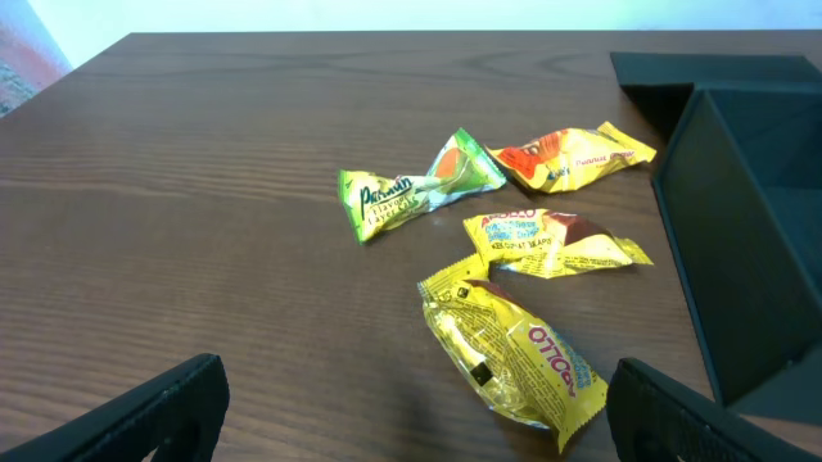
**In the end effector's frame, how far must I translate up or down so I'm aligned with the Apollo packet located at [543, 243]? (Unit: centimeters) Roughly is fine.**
5 centimeters down.

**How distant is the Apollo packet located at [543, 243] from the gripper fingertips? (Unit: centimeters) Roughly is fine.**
Around 19 centimeters.

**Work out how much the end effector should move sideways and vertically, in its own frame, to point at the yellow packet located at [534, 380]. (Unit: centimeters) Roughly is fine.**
6 centimeters right and 8 centimeters down.

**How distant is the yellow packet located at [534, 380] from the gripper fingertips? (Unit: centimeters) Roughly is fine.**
Around 13 centimeters.

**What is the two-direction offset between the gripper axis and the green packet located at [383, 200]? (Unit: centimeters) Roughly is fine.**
2 centimeters left and 4 centimeters down.

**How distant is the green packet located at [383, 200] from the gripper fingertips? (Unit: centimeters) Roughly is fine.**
Around 21 centimeters.

